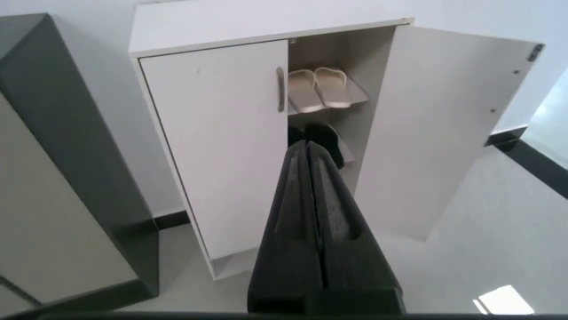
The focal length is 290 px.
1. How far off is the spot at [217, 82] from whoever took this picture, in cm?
52.1 centimeters.
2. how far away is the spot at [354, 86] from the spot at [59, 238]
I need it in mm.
786 millimeters.
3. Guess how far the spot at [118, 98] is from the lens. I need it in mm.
772 millimeters.
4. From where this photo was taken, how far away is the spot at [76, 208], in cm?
61.0 centimeters.
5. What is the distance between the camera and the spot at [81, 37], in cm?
66.5 centimeters.
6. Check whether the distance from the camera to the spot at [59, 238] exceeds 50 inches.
No.
